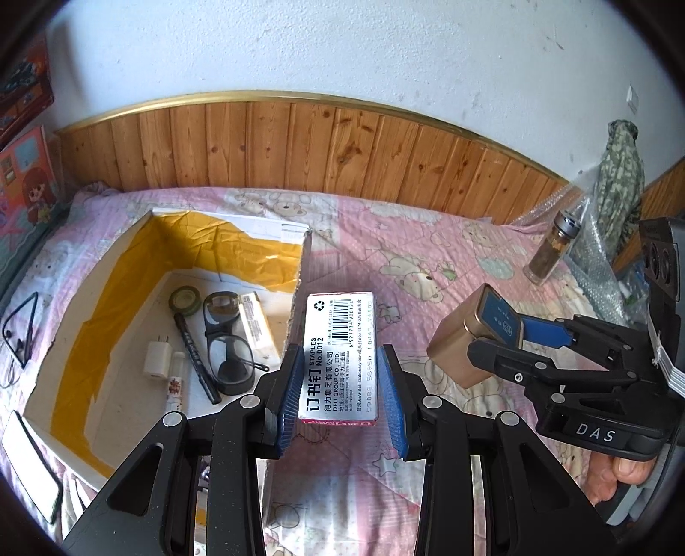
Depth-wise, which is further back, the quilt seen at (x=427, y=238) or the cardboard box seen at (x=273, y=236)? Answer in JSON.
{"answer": "quilt"}
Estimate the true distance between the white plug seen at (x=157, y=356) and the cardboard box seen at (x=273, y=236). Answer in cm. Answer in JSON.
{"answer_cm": 19.6}
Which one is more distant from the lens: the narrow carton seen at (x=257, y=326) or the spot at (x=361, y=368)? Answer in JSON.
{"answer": "narrow carton seen at (x=257, y=326)"}
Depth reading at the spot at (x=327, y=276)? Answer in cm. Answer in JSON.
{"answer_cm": 39.8}
